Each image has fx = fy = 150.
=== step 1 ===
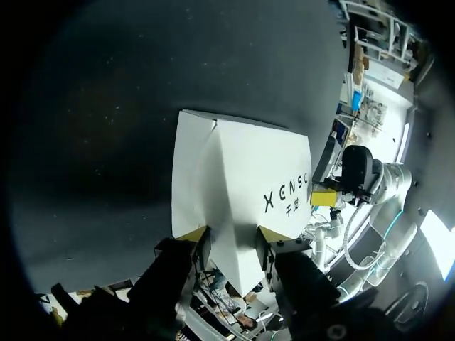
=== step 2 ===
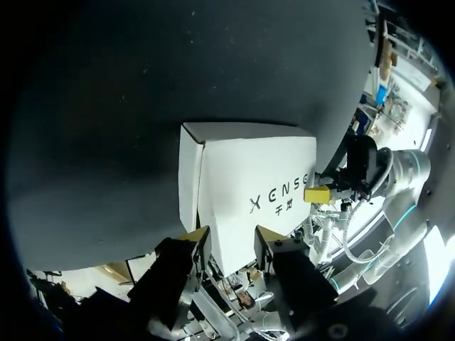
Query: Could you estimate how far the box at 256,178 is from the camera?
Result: It's roughly 0.135 m from the lens.
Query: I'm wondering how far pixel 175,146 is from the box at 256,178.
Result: About 0.081 m apart.
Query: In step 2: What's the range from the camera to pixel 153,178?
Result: Pixel 153,178 sits about 0.136 m away.
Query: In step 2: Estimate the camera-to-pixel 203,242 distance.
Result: About 0.090 m.
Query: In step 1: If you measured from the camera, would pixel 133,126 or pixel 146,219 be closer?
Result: Pixel 133,126 is closer to the camera.
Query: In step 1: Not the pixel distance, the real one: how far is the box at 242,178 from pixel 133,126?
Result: I'd say 0.086 m.
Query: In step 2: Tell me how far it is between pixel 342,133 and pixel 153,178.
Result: It's about 0.646 m.
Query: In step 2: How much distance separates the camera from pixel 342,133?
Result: The depth is 0.475 m.
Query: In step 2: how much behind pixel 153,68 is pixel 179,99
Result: Close to 0.030 m.
